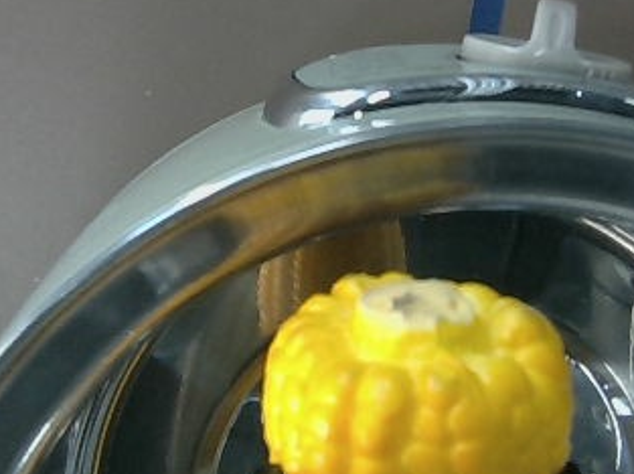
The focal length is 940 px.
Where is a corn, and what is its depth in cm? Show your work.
Pixel: (414, 393)
Edge pixels: (282, 469), (560, 469)
Apparent size = 560 - 282 = 278 px
Real size ≈ 4.4 cm
Depth = focal length × real size / apparent size = 940 × 4.4 / 278 = 14.9 cm
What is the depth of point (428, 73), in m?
0.183
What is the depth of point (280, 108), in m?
0.198
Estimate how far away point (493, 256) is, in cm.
25.6
